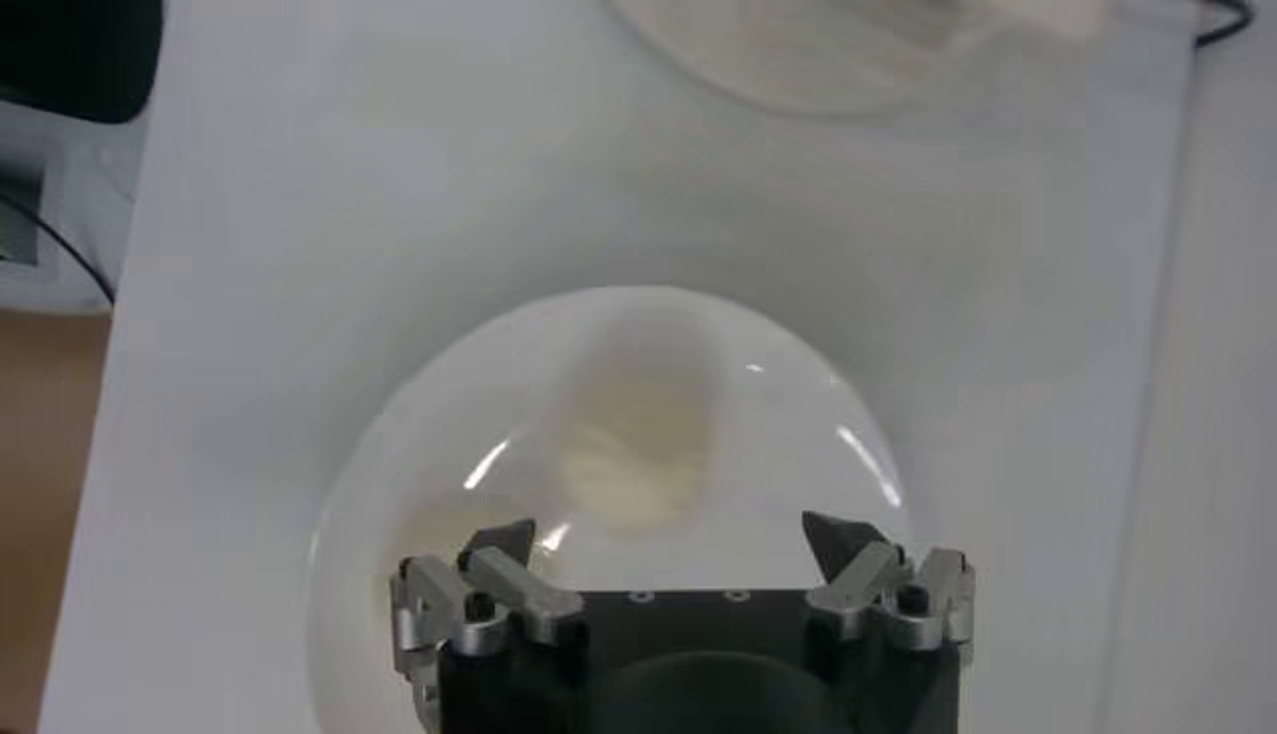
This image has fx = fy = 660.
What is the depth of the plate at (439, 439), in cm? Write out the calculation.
Actual size ~ 27.5 cm
Edge pixels: (310, 573), (846, 383)
Size in the image = sqrt((846 - 310)**2 + (573 - 383)**2) = 569 px
Depth = focal length * actual size / size in the image = 660 * 27.5 / 569 = 31.9 cm
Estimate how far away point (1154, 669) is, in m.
0.427
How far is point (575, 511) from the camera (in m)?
0.336
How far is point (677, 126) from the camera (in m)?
0.349
